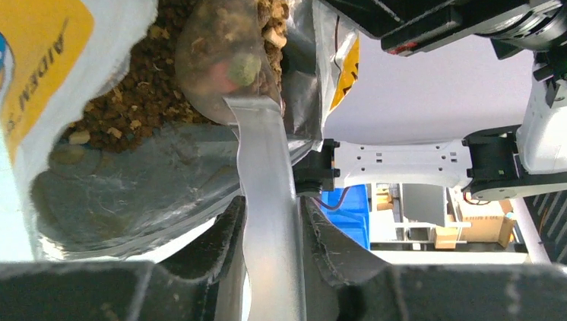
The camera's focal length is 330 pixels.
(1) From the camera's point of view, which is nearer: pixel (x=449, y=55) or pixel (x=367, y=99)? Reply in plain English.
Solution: Comparing pixel (x=449, y=55) with pixel (x=367, y=99), the nearer to the camera is pixel (x=449, y=55).
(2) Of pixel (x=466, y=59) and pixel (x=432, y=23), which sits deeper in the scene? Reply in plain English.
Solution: Looking at pixel (x=466, y=59) and pixel (x=432, y=23), the one further back is pixel (x=466, y=59).
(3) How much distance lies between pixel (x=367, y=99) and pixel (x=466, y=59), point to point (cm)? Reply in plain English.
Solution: Going straight from pixel (x=367, y=99) to pixel (x=466, y=59) covers 22.0 cm.
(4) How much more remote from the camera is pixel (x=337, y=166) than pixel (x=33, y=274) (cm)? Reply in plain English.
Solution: From the viewpoint, pixel (x=337, y=166) is farther than pixel (x=33, y=274) by approximately 46.3 cm.
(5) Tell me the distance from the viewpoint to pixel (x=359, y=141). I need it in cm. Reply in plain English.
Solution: Along the camera's viewing axis, pixel (x=359, y=141) is 90.4 cm out.
